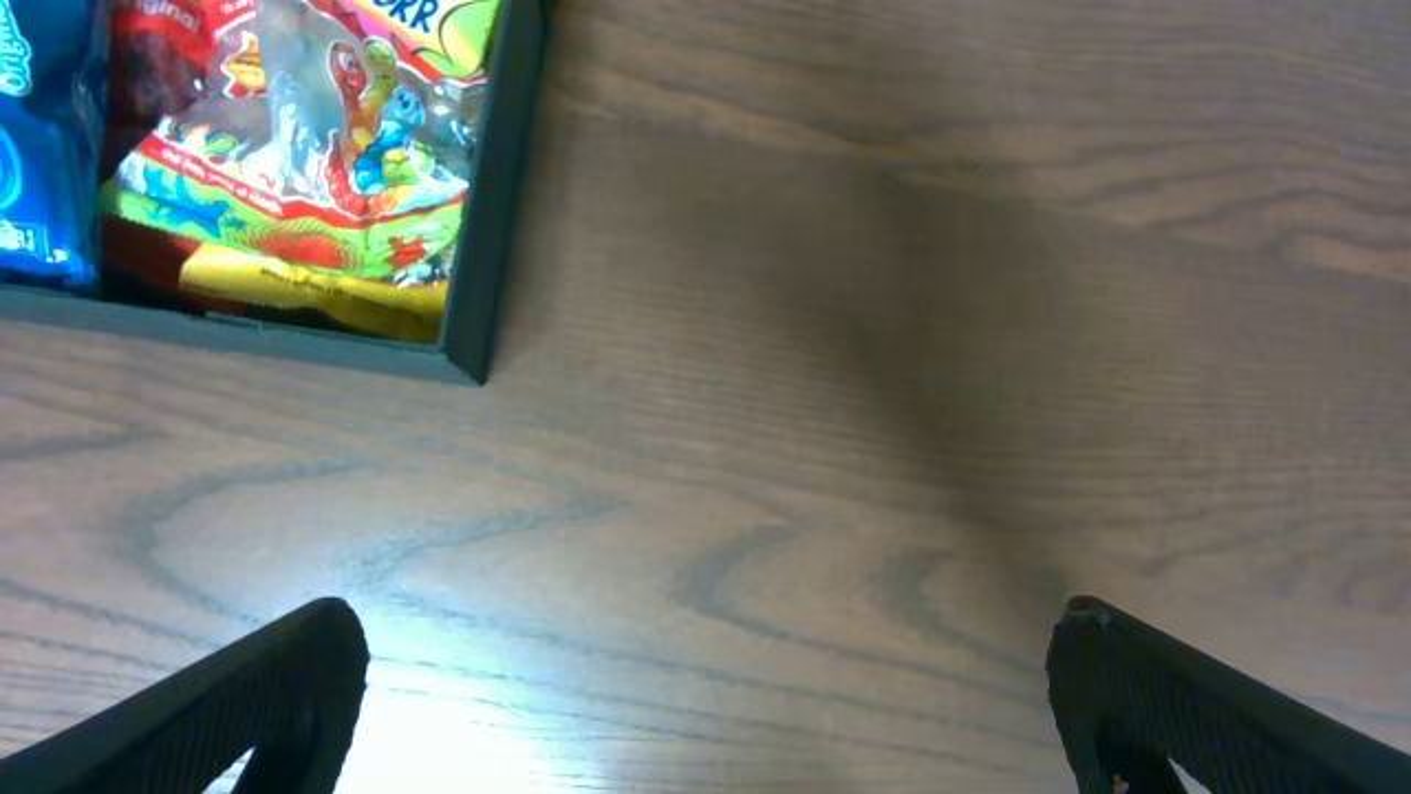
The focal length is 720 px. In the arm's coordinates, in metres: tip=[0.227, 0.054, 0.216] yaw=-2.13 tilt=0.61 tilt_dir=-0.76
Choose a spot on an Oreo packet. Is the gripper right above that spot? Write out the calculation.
Oreo packet: pixel (36, 133)
Spot straight below the gripper: (631, 559)
Error right in the picture ≈ -0.197 m
Error up in the picture ≈ 0.140 m
Picture right, in the arm's axes = (cos(yaw), sin(yaw)) = (cos(-2.13), sin(-2.13)) = (-0.531, -0.848)
Picture up, in the arm's axes = (-sin(yaw), cos(yaw)) = (0.848, -0.531)
Move = error right × picture right + error up × picture up = -0.197 × (-0.531, -0.848) + 0.140 × (0.848, -0.531) = (0.223, 0.093) m
New position = tip + move = (0.227, 0.054) + (0.223, 0.093) = (0.450, 0.147) m
Length of the move = √(0.223² + 0.093²) = 0.242 m
Lined up (within 0.02 m)? 0.242 ≥ 0.02, so no
